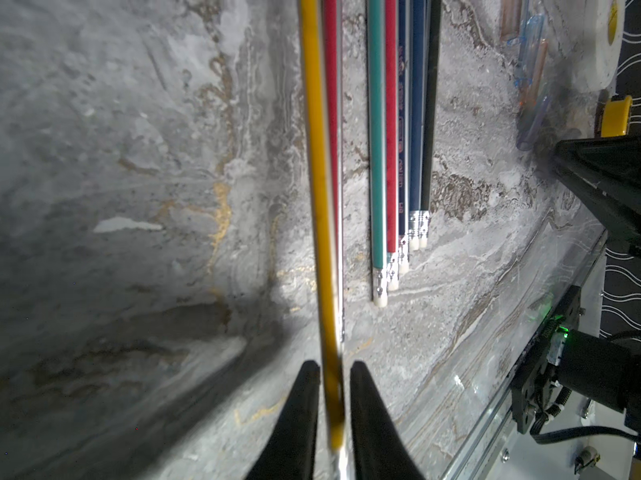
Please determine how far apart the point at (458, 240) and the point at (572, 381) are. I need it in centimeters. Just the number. 26.0
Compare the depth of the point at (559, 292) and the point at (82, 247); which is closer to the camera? point at (82, 247)
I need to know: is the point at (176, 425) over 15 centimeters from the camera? No
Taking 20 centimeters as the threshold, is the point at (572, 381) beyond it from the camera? Yes
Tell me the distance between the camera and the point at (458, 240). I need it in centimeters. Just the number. 17.0
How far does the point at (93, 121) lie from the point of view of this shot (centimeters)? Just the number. 6.9
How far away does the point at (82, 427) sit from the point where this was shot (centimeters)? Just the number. 7.9
